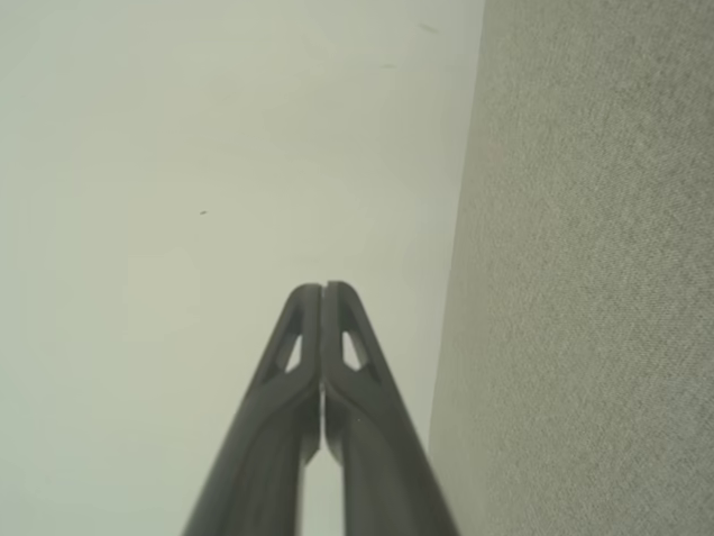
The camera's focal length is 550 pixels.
the spot at pixel (524, 423) distance from lens: 32.0 cm
distance between the spot at pixel (248, 153) and the spot at pixel (524, 423): 35.9 cm
sensor-to-spot at pixel (533, 319) distance: 30.0 cm
est. distance the spot at pixel (527, 417) to the spot at pixel (661, 352): 13.8 cm
lens-to-spot at pixel (248, 153) distance: 53.4 cm
measured distance the spot at pixel (554, 115) to the spot at pixel (533, 319): 10.8 cm
extra depth of the spot at pixel (554, 115) over the spot at pixel (661, 352): 7.1 cm
depth at the spot at pixel (527, 417): 31.6 cm
